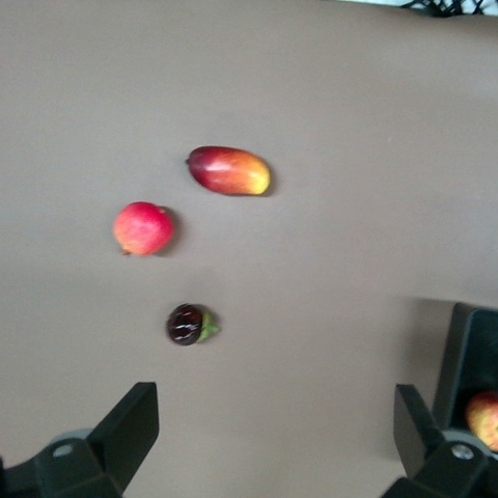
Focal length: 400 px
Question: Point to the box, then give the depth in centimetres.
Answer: column 451, row 358, 54 centimeters

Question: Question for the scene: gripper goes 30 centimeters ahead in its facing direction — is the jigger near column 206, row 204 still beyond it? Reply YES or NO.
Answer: I can't find the jigger in this picture.

